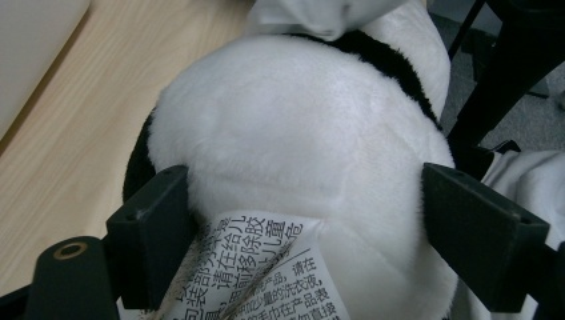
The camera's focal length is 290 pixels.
How far from the camera would you say the printed care tag @ [259, 274] is? (Unit: inches) -> 3.0 in
Which object has the greater depth, the spot at [331, 247] or the spot at [57, 19]? -> the spot at [57, 19]
Quick one: depth of the spot at [549, 124]? (Unit: inches) -> 44.7 in
